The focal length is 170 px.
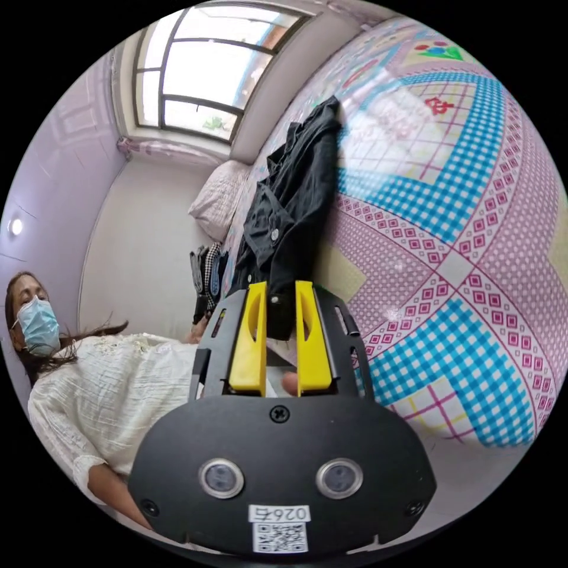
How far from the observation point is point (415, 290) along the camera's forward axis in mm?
108

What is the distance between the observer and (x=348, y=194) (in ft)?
0.614

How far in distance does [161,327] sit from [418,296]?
2995 millimetres

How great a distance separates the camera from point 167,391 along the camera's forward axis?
0.785 feet

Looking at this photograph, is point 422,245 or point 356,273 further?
point 356,273

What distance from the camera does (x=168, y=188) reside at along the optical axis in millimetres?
2007

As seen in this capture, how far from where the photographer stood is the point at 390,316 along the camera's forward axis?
12.6 centimetres

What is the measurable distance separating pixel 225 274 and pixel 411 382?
4.096ft

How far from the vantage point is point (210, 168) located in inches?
85.33

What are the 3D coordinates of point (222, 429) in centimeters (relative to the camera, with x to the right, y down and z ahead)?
(-1.9, 4.4, 4.0)

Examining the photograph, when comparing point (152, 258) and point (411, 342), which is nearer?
point (411, 342)

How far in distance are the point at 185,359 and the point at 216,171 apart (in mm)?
2648

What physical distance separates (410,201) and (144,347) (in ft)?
1.897

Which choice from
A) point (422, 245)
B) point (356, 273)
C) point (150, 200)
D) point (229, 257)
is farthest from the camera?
point (150, 200)

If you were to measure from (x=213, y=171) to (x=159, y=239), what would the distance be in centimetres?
131.7

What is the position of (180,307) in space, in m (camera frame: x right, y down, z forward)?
(-1.616, 0.276, 2.347)

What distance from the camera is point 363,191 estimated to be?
0.540 feet

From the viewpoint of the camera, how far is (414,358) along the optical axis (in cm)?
9.7

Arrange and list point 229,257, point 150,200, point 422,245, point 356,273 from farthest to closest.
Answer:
point 150,200 → point 229,257 → point 356,273 → point 422,245

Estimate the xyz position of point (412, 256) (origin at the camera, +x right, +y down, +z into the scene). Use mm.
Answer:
(104, -27, 111)

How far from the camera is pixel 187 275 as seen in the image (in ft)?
7.685

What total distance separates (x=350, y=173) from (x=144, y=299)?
2920mm

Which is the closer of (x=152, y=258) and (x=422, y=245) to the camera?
(x=422, y=245)
